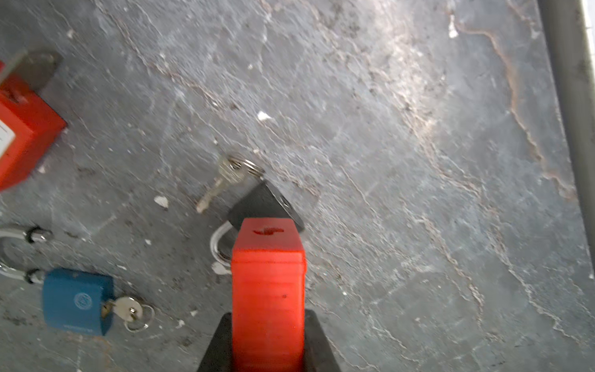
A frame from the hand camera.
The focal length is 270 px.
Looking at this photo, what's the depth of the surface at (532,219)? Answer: around 16.3 cm
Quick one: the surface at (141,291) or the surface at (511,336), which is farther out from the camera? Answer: the surface at (511,336)
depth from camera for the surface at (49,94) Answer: around 11.7 cm
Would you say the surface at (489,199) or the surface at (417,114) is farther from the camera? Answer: the surface at (489,199)
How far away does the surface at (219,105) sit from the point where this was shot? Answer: around 12.6 cm
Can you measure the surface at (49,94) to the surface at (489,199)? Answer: around 23.1 cm
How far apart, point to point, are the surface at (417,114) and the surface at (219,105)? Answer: around 9.6 cm
